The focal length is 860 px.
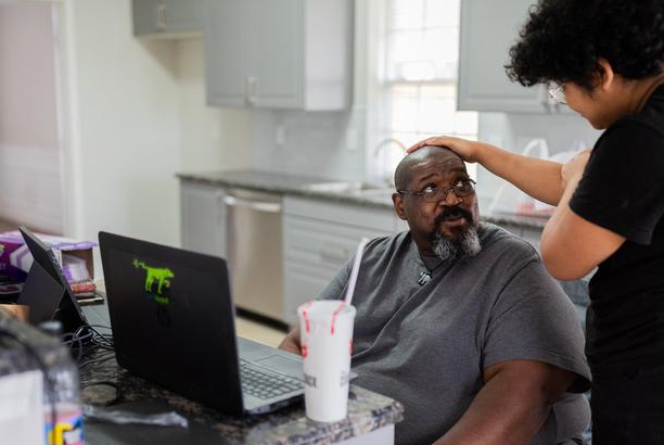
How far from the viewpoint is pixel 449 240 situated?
197cm

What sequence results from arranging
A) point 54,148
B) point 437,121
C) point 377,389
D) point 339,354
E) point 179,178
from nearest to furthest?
point 339,354, point 377,389, point 437,121, point 179,178, point 54,148

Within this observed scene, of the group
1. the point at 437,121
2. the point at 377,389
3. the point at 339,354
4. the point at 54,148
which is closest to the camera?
the point at 339,354

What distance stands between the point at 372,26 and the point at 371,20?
36mm

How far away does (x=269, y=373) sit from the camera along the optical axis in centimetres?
149

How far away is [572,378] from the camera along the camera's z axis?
1796 millimetres

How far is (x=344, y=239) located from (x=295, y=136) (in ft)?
4.27

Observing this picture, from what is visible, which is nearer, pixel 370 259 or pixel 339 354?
pixel 339 354

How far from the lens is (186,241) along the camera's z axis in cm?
572

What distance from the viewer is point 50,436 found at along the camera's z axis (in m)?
1.05

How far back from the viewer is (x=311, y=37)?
4.82m

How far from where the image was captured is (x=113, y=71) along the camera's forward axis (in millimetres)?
6152

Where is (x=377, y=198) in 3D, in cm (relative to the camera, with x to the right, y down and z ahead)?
(23, -13, 446)

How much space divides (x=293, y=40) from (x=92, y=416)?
12.4 feet

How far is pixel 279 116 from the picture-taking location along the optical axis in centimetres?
568

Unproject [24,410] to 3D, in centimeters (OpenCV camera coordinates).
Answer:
(-36, 22, 100)

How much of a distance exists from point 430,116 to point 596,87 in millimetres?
3289

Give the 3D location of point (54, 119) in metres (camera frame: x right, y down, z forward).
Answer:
(-2.60, -0.96, 8.10)

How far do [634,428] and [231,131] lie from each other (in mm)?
4843

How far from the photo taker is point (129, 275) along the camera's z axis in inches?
58.1

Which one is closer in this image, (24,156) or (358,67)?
(358,67)

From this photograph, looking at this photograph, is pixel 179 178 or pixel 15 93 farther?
pixel 15 93

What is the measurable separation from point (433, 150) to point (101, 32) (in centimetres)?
456
